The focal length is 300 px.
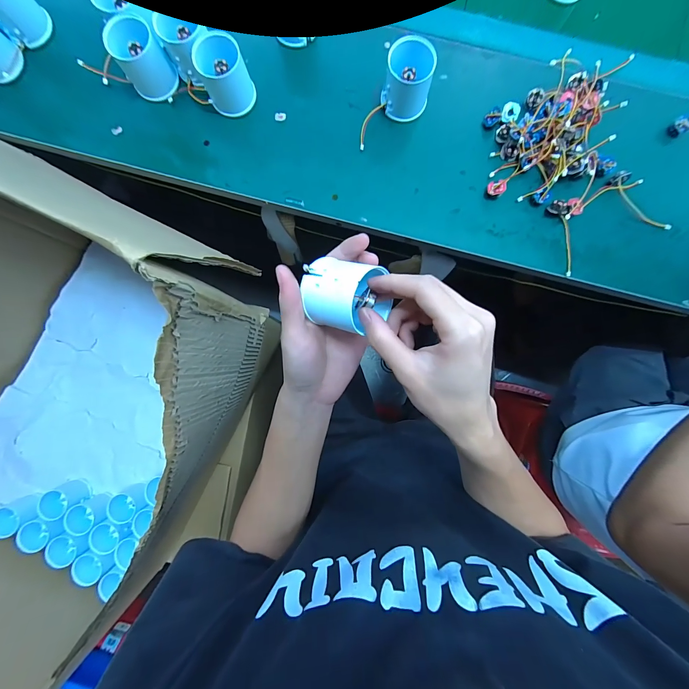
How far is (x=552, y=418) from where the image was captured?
0.551 metres

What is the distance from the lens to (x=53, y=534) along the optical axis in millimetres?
512

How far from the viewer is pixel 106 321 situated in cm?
57.8

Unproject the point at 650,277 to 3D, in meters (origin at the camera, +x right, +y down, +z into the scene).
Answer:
(0.375, -0.082, 0.363)

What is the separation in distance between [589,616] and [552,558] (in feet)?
0.118

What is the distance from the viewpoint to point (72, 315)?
567 mm

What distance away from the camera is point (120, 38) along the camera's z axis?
1.051ft

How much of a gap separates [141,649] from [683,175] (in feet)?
2.347

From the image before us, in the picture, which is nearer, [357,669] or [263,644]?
[357,669]

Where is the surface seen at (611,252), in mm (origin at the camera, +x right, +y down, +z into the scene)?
(322, -111, 358)

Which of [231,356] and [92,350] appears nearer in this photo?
[231,356]

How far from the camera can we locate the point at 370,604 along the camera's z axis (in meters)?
0.213

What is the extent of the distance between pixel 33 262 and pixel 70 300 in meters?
0.119

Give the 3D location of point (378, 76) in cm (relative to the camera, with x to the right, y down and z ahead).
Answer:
(4.2, -32.5, 36.0)

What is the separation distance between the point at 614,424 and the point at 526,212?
37.4 centimetres

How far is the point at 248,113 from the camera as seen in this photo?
0.367m

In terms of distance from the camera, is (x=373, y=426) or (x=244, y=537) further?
(x=373, y=426)

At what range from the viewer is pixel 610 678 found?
0.170m

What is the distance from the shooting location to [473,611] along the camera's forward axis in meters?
0.211

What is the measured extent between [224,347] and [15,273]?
53.6 cm

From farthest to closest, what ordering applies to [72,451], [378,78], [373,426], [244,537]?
[72,451]
[373,426]
[378,78]
[244,537]

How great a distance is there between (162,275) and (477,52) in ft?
1.531

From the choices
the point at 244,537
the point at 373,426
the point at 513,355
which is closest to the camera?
the point at 244,537
